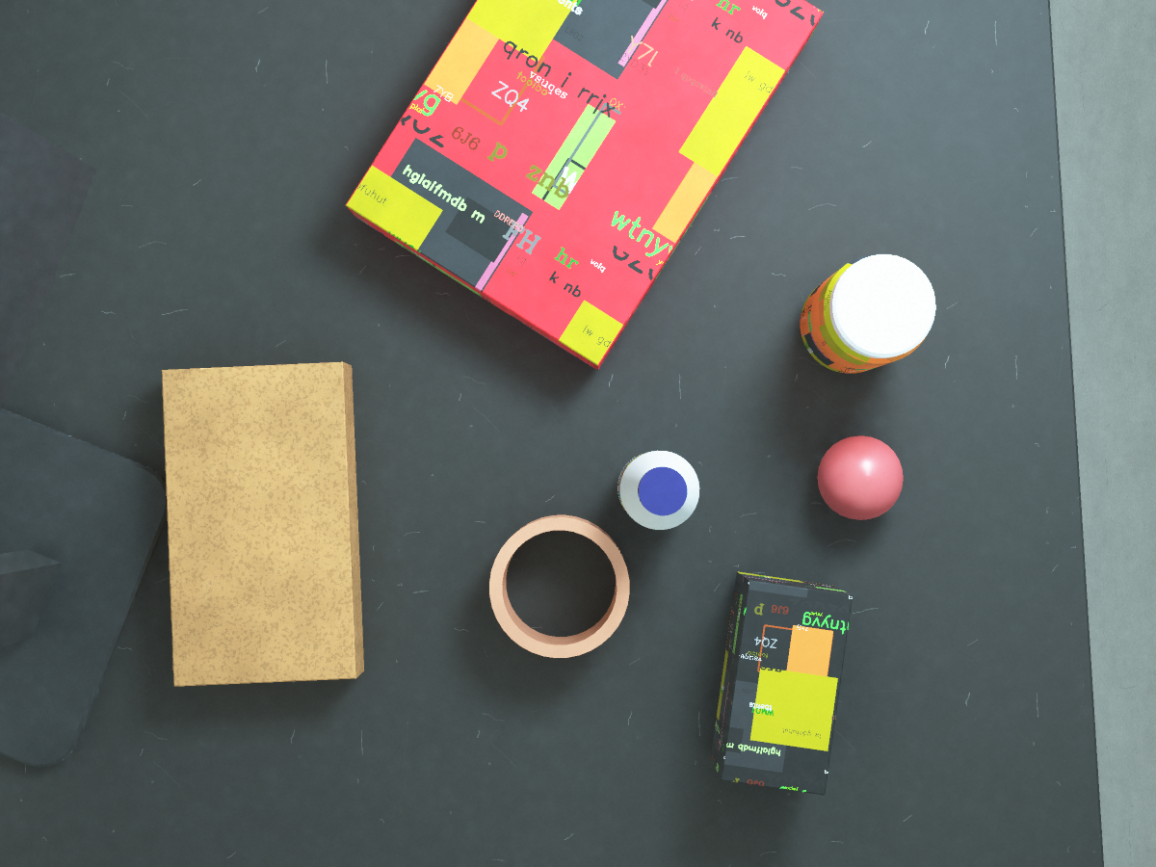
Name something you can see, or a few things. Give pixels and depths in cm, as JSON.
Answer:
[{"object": "bottle", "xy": [658, 489], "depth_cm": 92.4}, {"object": "box", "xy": [780, 683], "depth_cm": 96.5}]

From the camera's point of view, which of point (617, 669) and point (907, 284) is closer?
point (907, 284)

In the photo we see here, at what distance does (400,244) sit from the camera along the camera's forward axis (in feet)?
3.40

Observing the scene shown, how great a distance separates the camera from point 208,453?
1008 mm

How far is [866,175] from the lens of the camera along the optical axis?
1049 mm

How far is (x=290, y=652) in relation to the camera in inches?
39.58

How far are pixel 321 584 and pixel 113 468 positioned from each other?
17.0 centimetres

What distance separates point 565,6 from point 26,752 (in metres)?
0.62

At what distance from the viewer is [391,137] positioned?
39.32 inches

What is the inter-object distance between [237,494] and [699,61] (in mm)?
421

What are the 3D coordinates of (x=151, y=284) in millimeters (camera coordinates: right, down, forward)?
(-297, -104, 1051)

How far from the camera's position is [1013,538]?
104.4 cm

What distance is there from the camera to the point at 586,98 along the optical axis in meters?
1.00

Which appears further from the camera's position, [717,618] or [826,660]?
[717,618]

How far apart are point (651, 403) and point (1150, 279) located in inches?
20.66

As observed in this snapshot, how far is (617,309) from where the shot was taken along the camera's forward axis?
996 millimetres

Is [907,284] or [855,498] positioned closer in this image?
[907,284]

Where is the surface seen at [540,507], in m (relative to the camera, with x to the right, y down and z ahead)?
(-0.026, 0.051, 1.046)
